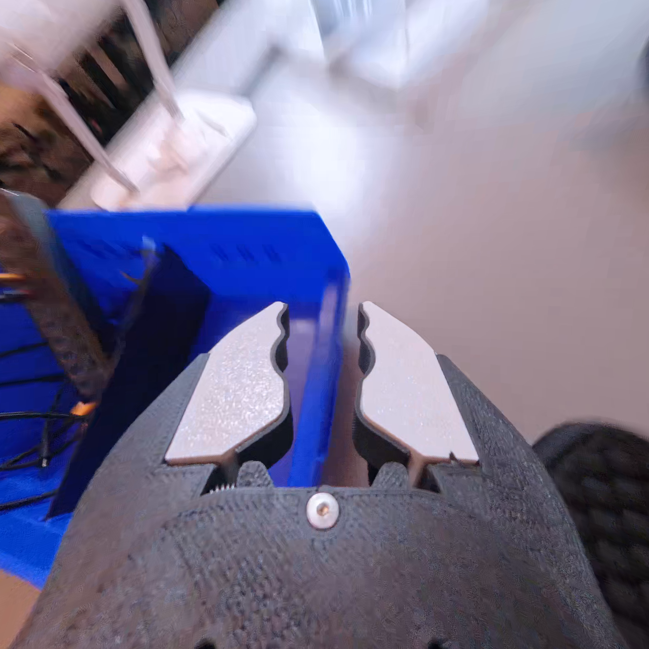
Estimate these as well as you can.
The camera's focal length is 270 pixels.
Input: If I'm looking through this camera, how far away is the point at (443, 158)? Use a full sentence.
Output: The point at (443, 158) sits 29.0 cm from the camera.
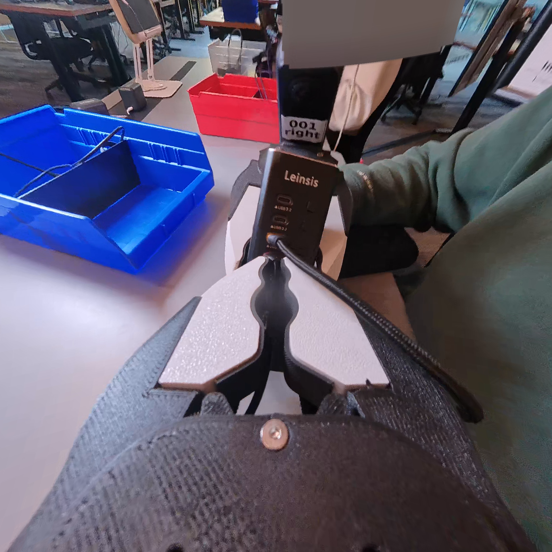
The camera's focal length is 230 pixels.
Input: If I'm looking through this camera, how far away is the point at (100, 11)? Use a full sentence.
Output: The point at (100, 11) sits 239.8 cm from the camera.
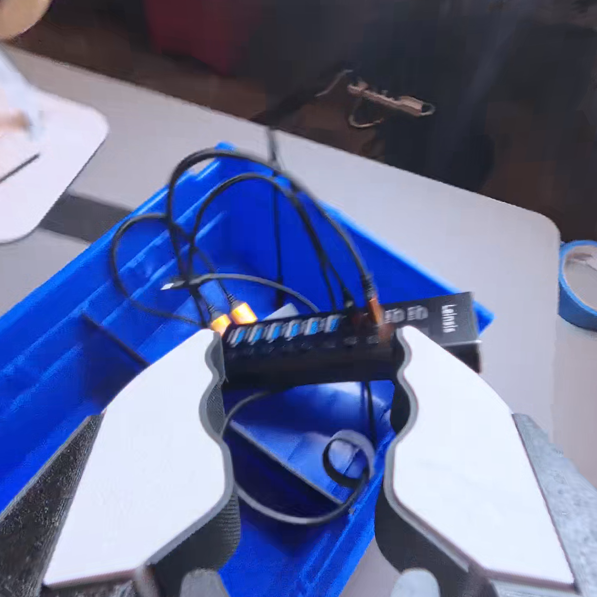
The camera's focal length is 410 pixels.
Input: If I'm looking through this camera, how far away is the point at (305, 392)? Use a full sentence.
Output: The point at (305, 392) sits 31.5 cm from the camera.
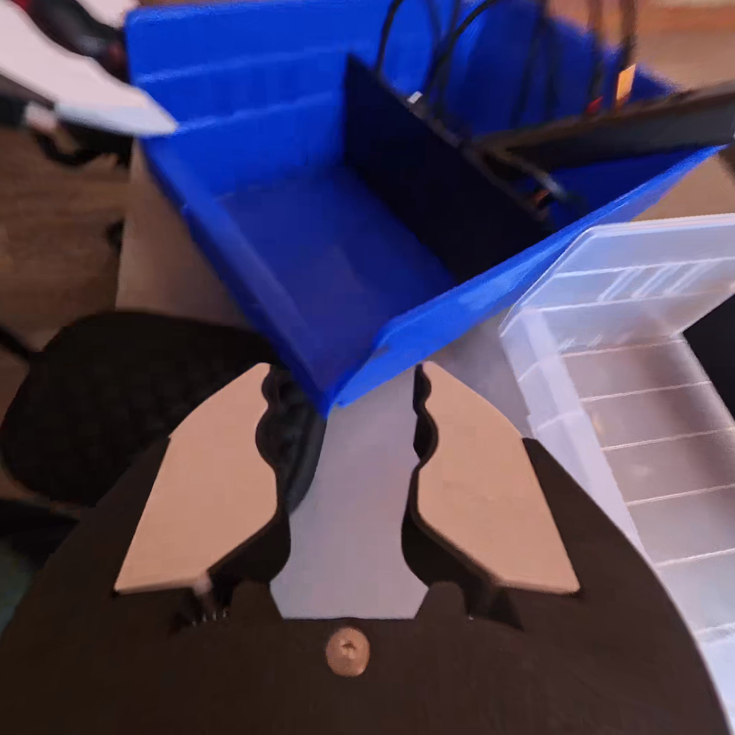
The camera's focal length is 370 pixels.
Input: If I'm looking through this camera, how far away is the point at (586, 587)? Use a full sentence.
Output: The point at (586, 587) sits 6.1 cm from the camera.
